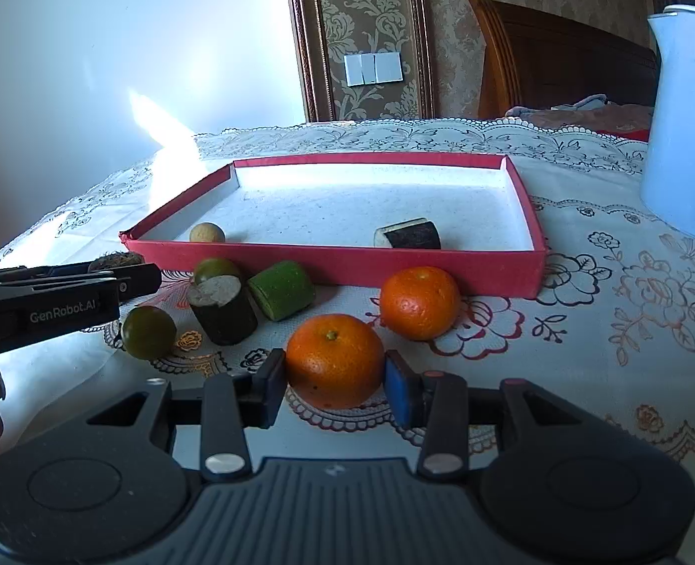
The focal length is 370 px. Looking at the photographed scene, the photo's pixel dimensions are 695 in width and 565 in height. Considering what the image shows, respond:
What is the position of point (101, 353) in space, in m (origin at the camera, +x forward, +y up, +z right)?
(0.208, -0.050, -0.165)

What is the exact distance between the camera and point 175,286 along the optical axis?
266 millimetres

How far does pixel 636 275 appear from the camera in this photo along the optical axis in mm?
211

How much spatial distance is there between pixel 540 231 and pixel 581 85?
1.511 m

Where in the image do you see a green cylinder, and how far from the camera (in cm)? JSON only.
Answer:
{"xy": [281, 290], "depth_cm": 20.9}

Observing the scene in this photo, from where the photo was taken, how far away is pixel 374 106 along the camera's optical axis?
0.977 metres

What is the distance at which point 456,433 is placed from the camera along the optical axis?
6.8 cm

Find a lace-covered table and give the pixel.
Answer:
(618,300)

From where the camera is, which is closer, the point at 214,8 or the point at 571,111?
the point at 214,8

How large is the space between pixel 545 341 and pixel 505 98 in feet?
3.757

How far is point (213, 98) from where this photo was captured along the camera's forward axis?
85.1cm

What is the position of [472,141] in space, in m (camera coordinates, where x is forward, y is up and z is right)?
(0.515, 0.211, 0.192)

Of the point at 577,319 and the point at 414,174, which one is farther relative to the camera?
the point at 414,174

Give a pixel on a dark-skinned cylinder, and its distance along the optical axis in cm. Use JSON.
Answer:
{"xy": [223, 310], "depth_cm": 19.8}

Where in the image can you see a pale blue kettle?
(693,125)

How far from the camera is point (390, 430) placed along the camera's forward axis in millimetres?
155

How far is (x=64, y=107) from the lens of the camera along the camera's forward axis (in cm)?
68.5

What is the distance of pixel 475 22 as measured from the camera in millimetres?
998

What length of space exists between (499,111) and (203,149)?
0.954m

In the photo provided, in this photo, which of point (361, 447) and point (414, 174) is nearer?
point (361, 447)

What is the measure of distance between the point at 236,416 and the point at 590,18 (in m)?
2.097

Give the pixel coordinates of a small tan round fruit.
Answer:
[206,233]
